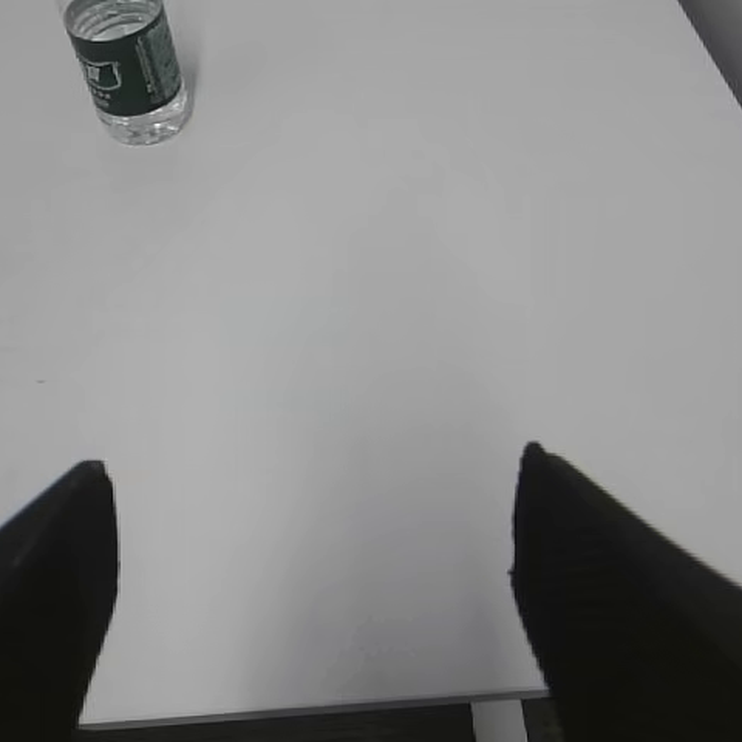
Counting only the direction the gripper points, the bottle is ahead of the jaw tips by 369 millimeters.
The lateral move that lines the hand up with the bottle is 102 millimeters left.
